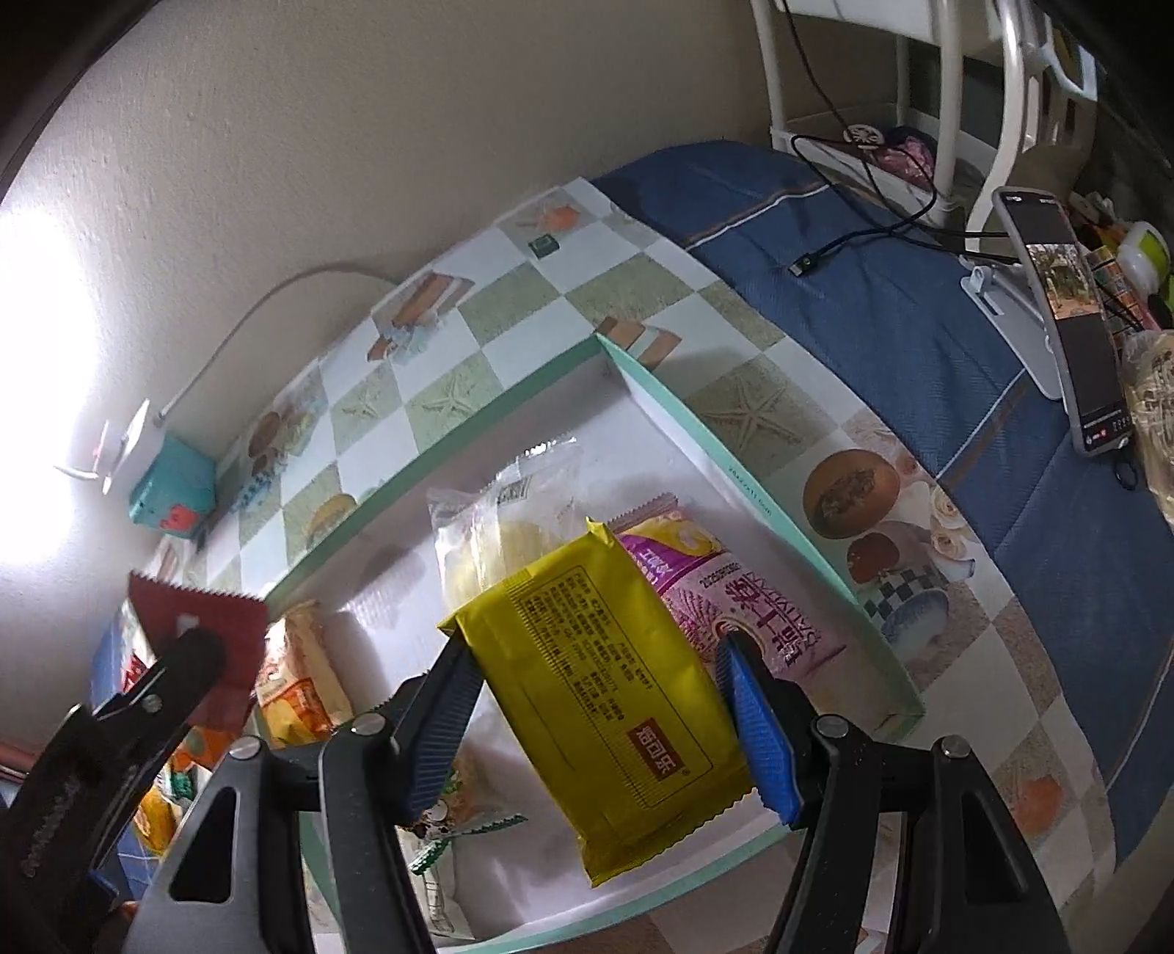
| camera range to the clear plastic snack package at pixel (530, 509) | 17.6 centimeters. |
